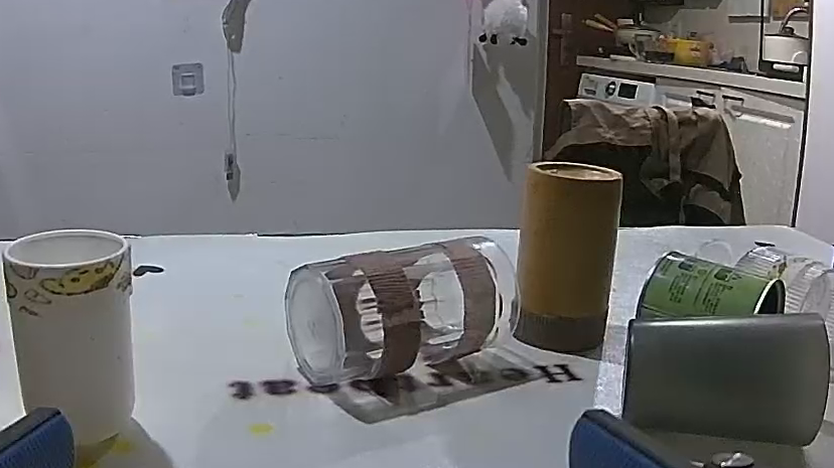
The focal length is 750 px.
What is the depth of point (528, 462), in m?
0.349
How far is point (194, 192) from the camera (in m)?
1.323
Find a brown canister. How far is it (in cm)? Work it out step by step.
Position in the image: (566, 254)
Opposite edges: (517, 253), (614, 263)
Size in the image = sqrt((614 - 517)^2 + (263 - 253)^2) = 98 px
Physical size: about 6.6 cm
Depth = focal length * physical size / size in the image = 750 * 6.6 / 98 = 50.5 cm
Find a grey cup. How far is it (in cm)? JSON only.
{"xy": [724, 379], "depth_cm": 34.0}
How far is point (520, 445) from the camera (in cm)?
36.8
